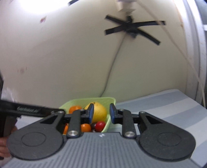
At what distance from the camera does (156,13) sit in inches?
9.83

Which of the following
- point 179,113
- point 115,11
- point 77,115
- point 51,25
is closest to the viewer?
point 77,115

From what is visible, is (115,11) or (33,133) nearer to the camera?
(33,133)

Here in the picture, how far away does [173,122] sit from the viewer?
0.577ft

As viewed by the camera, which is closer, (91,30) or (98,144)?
(98,144)

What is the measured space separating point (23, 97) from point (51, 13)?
1.514 ft

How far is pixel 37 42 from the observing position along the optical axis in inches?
12.62

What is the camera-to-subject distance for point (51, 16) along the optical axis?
28.3 cm

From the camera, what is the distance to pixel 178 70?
0.310 m

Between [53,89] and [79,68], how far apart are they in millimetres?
154

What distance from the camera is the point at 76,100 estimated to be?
33.8cm

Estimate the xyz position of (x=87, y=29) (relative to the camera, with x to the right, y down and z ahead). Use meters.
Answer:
(-0.044, -0.186, 0.297)

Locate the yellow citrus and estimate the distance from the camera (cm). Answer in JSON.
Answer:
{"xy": [98, 112], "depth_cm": 23.9}

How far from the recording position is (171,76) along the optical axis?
0.321m

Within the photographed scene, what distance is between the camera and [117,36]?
298mm

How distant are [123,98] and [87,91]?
0.141 m

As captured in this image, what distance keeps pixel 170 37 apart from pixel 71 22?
386 millimetres

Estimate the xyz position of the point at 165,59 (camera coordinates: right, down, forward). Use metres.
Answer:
(0.252, -0.091, 0.304)
